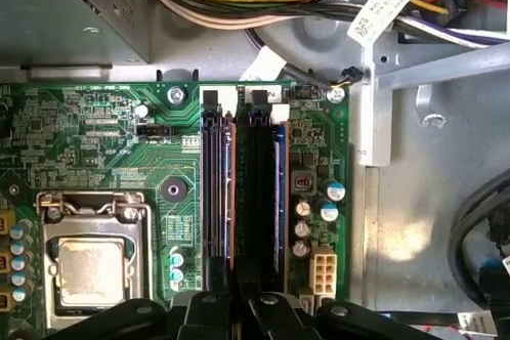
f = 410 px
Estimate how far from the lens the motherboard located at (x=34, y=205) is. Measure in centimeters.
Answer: 18.8 centimeters
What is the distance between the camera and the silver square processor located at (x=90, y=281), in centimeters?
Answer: 18.7 centimeters
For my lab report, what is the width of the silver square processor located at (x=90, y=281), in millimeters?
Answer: 30 millimeters
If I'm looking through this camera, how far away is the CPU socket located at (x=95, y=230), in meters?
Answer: 0.185 meters
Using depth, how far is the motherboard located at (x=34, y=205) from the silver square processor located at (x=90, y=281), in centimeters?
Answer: 4.4 centimeters
